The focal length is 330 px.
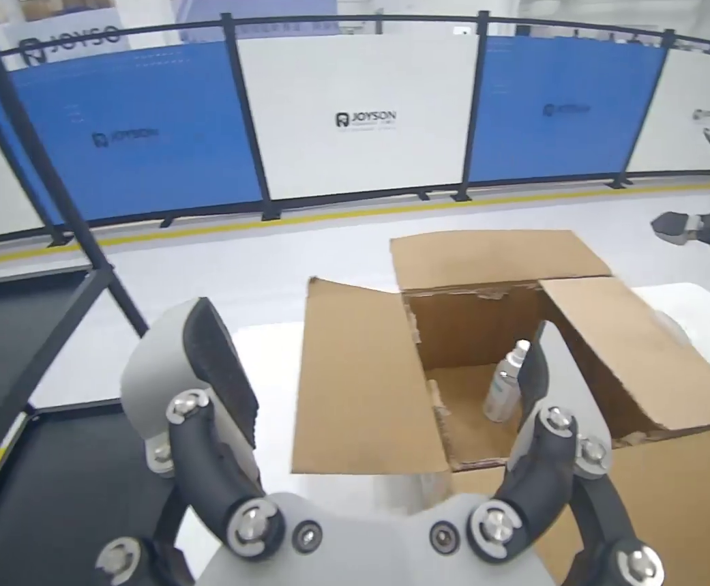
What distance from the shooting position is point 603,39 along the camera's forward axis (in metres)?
2.059

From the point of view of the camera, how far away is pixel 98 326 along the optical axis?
1544 mm

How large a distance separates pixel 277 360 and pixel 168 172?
6.966 feet

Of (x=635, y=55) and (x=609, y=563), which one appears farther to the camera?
(x=635, y=55)

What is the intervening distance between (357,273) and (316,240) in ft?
1.502

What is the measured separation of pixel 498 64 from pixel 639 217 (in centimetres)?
152.7

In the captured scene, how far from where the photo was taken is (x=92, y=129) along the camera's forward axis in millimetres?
1933

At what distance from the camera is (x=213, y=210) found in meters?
2.352

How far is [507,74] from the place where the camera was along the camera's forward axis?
2089mm

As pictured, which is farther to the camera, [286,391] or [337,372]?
[286,391]

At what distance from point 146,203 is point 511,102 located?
258.7 centimetres

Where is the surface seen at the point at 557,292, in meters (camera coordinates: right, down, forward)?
(0.258, -0.001, 0.397)

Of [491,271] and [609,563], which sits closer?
[609,563]

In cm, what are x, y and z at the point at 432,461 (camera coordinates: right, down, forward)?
(6.1, 13.3, 24.5)

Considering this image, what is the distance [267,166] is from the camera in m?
2.244

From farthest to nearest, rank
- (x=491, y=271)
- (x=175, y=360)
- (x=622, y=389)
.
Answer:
(x=491, y=271)
(x=622, y=389)
(x=175, y=360)

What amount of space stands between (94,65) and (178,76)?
0.421 m

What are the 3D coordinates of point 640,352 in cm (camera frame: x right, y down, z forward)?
(29.7, 6.1, 30.8)

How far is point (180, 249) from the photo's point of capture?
2113 mm

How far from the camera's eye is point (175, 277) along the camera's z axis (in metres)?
1.856

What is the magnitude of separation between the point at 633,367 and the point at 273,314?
1.429 meters

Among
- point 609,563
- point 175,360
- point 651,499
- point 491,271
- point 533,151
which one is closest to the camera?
point 609,563

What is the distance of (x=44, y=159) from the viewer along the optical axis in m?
0.443
